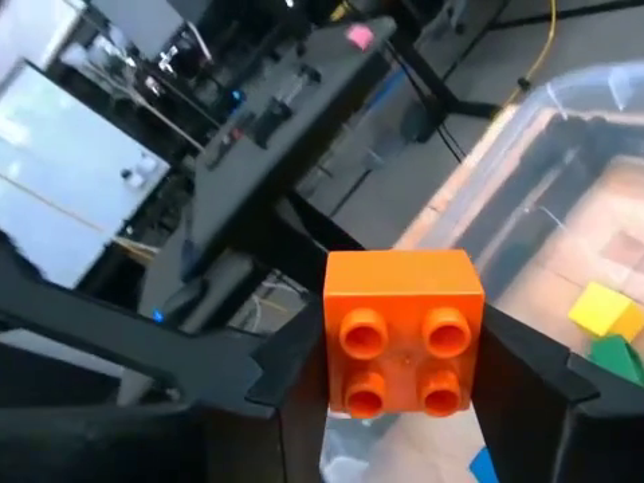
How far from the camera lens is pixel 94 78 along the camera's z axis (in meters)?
2.60

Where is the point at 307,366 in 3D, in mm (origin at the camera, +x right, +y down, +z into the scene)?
(-2, 21, 75)

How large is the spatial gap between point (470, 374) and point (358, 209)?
2.45m

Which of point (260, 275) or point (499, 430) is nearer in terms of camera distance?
point (499, 430)

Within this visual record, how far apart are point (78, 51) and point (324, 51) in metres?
2.32

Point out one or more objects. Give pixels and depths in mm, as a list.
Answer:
- small orange block (401, 341): 88 mm

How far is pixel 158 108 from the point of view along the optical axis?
2779 millimetres

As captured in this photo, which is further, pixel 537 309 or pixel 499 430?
pixel 537 309

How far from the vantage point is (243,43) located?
2938mm

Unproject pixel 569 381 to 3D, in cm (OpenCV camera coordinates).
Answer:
(3.7, 2.1, 6.1)

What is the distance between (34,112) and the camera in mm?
2399

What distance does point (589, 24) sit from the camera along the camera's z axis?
189.0 cm

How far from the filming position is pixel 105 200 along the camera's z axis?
8.499 feet

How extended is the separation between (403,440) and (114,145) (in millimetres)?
2622

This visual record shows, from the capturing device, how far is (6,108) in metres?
2.35

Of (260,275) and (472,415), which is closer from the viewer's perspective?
(472,415)

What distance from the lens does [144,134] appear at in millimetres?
2756

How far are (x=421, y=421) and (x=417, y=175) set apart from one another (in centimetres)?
200.4
